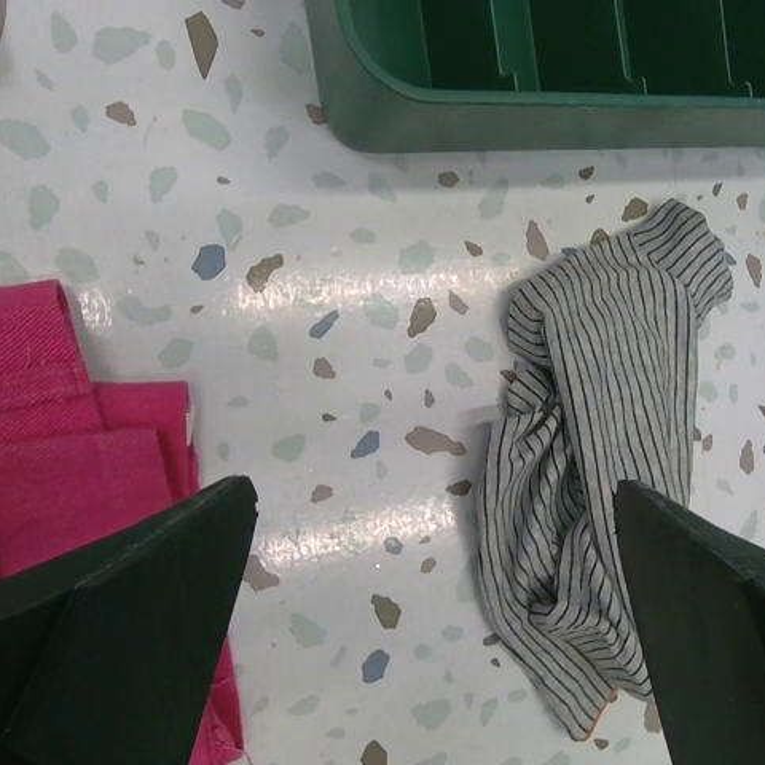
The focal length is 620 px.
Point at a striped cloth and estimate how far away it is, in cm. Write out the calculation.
Location: (604, 325)
Endpoints: (541, 691), (634, 230)
Size in the image = √((634 − 541)² + (691 − 230)²) = 470 px
True size ≈ 24.6 cm
Distance = focal length × true size ÷ size in the image = 620 × 24.6 ÷ 470 = 32.5 cm
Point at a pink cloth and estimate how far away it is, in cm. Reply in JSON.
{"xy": [62, 461], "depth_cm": 21.6}
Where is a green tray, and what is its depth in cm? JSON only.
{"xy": [529, 51], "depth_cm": 31.3}
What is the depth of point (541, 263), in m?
0.32
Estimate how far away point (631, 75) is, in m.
0.34
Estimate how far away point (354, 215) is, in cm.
28.2
